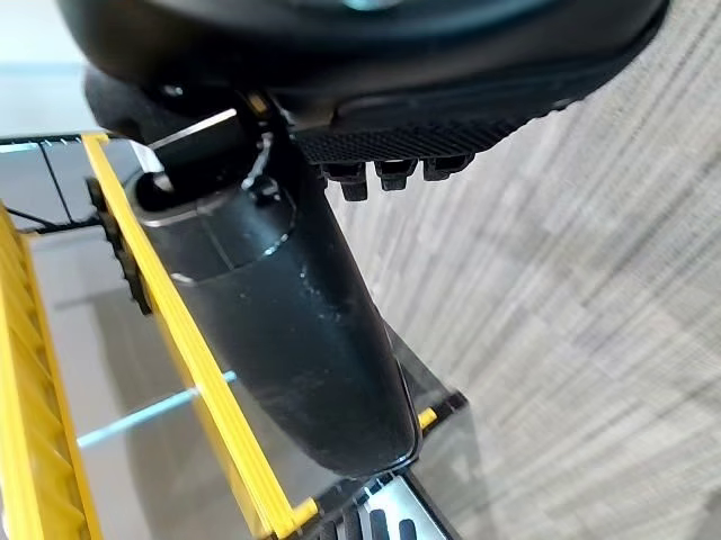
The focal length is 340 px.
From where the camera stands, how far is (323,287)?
0.074 metres

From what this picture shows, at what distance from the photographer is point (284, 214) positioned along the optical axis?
0.065 meters

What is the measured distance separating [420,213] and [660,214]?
515 millimetres

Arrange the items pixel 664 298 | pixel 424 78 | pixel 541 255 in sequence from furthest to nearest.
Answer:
pixel 541 255
pixel 664 298
pixel 424 78

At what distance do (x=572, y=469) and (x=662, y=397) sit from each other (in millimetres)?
295

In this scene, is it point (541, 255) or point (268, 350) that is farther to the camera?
point (541, 255)

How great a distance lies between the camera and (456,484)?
3.750 feet

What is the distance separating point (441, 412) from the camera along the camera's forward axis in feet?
3.069

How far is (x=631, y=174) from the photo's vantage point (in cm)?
56.4

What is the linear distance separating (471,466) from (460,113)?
1220 mm

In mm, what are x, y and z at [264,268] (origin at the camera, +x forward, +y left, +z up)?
(65, 18, 2)

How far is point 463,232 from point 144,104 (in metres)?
0.859

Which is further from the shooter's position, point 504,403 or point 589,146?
point 504,403

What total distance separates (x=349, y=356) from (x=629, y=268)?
2.298 feet

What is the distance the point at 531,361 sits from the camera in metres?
0.797

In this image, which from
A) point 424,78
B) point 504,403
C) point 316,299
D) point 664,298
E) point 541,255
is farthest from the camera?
point 504,403

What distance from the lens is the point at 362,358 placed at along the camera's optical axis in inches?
3.36

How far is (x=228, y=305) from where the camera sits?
6.8 centimetres

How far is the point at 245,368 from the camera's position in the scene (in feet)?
0.256

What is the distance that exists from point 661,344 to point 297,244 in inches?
29.78

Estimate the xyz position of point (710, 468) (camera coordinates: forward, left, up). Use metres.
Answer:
(0.577, -0.608, -0.330)

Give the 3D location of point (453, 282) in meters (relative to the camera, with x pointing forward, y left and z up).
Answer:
(0.920, -0.255, -0.012)

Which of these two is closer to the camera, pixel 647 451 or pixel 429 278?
pixel 647 451
